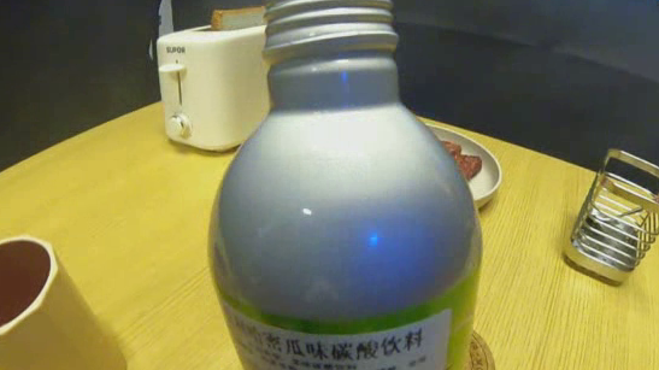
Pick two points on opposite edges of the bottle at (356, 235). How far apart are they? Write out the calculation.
True size ≈ 5.8 cm
Endpoints: (214, 277), (473, 202)
Size in the image = √((473 - 214)² + (277 - 202)²) = 270 px
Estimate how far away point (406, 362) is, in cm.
7.9
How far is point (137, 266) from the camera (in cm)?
29.6
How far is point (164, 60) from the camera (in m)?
0.398
